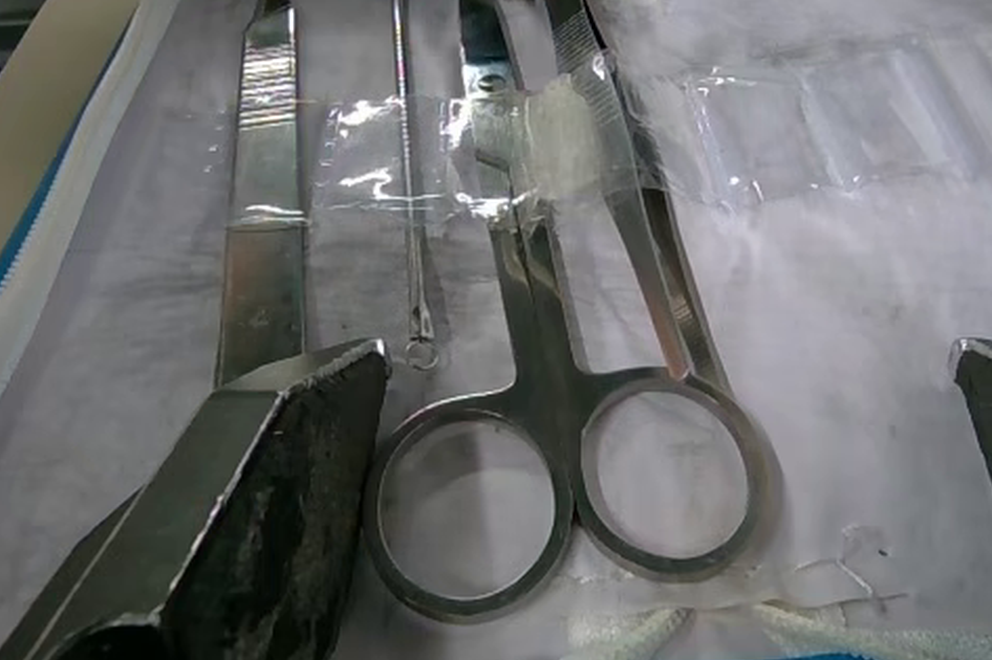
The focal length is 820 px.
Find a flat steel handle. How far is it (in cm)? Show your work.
Position in the image: (256, 177)
Endpoints: (234, 156), (300, 160)
Apparent size = sqrt((300 - 234)^2 + (160 - 156)^2) = 66 px
Physical size: about 1.0 cm
Depth = focal length * physical size / apparent size = 820 * 1.0 / 66 = 12.4 cm
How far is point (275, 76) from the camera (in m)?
0.133
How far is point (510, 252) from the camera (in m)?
0.113
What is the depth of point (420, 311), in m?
0.107
